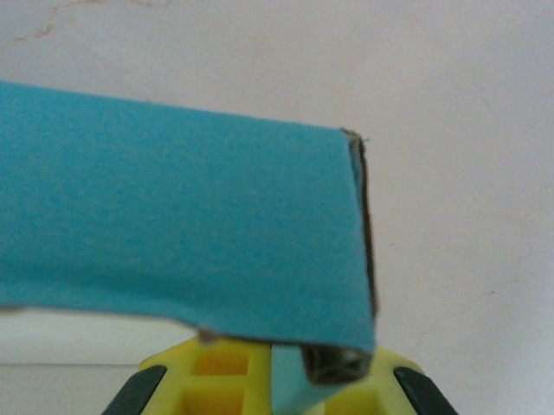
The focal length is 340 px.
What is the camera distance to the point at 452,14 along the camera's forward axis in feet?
0.476

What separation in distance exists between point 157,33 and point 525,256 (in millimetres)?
187

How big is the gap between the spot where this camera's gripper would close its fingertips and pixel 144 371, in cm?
4.1

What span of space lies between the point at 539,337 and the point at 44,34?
0.249m

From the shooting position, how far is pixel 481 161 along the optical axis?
0.496 ft

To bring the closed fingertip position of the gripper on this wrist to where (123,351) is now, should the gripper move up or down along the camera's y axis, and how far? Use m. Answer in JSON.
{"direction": "down", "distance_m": 0.024}

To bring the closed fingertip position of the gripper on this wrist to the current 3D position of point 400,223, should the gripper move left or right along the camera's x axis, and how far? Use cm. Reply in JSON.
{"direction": "right", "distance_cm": 5.3}

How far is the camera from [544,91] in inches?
6.04

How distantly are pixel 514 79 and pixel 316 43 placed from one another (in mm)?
92

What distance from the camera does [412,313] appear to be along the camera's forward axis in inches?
5.94

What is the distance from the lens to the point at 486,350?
15.7 centimetres

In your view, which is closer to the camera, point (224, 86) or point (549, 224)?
point (224, 86)

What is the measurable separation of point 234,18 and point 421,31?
7.9 cm

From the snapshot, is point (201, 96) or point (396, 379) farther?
point (201, 96)

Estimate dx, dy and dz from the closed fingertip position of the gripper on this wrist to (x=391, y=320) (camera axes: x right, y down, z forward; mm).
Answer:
(50, 16, 56)

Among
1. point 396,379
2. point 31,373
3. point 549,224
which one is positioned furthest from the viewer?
point 549,224

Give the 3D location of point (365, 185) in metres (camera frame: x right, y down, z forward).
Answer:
(0.038, -0.009, 0.143)

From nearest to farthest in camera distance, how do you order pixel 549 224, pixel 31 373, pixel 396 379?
pixel 396 379
pixel 31 373
pixel 549 224

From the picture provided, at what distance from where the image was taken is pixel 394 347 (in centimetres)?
15.1

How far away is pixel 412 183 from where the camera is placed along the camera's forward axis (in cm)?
14.7

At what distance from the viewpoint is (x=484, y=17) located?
0.483ft

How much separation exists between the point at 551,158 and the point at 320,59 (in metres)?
0.117

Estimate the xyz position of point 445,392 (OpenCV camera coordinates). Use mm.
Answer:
(79, 85, 156)

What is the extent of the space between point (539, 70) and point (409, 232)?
95 millimetres

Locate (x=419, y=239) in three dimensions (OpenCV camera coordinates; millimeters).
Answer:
(63, 14, 149)

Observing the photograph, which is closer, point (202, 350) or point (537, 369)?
point (202, 350)

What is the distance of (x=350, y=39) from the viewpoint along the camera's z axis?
14.0cm
